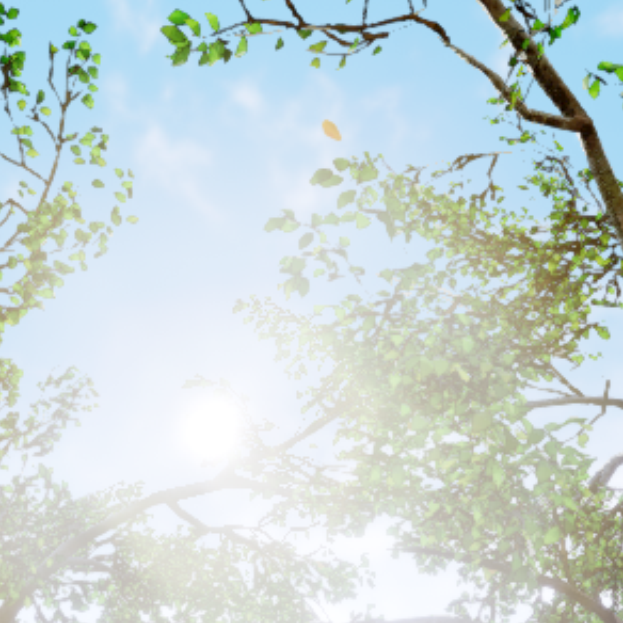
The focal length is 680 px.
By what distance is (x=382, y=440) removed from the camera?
226 inches

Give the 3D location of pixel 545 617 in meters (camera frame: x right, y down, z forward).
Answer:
(2.99, 3.98, 8.44)

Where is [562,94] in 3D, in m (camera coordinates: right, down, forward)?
(2.44, -2.00, 7.70)

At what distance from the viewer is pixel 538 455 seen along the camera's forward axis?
3.87m

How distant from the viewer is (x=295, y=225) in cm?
446

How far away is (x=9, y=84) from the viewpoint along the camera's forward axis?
275 inches

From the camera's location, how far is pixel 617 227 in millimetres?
7790

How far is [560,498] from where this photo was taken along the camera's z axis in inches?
157

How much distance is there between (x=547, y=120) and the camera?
24.7 ft

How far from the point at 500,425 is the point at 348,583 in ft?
26.0

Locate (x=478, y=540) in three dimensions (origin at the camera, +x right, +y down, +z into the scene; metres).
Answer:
(1.37, 1.93, 5.50)

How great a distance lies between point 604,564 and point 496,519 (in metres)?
4.81

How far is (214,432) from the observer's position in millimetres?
5924

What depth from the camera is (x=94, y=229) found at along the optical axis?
6923mm
